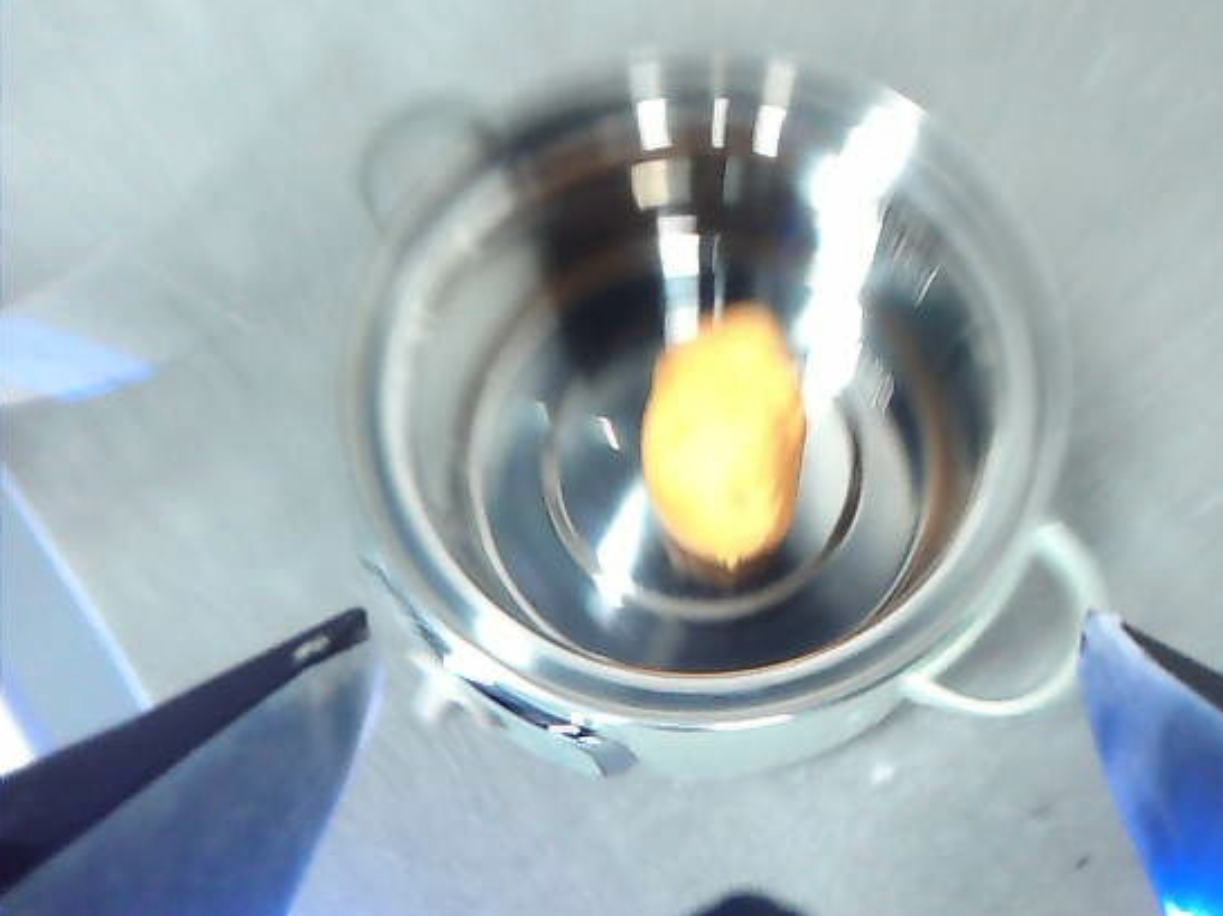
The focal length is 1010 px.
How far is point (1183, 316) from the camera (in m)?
0.50
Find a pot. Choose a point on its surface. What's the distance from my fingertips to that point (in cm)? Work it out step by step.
Where the fingertips would meet: at (731, 635), depth: about 13.4 cm
Pot: at (567, 236), depth: about 39.1 cm
Forward = object depth - fingertip depth = 39.1 - 13.4 = 25.7 cm
Right of the fingertips: about -6.4 cm
Down from the fingertips: about -10.5 cm
Total distance = sqrt(forward^2 + right^2 + down^2) = sqrt(25.7^2 + (-6.4)^2 + (-10.5)^2) = 28.5 cm
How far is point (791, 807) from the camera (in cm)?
41.5
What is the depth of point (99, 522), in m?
0.45
